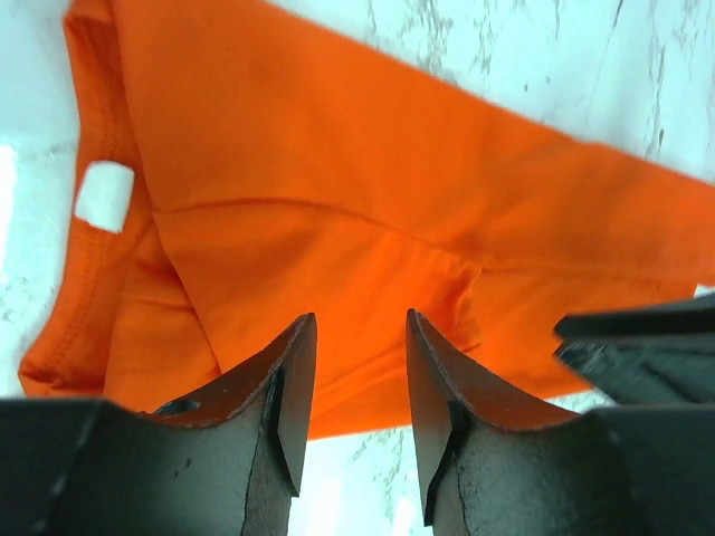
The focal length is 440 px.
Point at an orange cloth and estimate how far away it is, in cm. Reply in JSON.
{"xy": [316, 175], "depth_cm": 20.7}
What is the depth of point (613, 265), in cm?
36.7
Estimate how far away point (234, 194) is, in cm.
18.9
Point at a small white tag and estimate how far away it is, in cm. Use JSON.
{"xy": [105, 190], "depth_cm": 17.2}
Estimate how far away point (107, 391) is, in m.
0.173
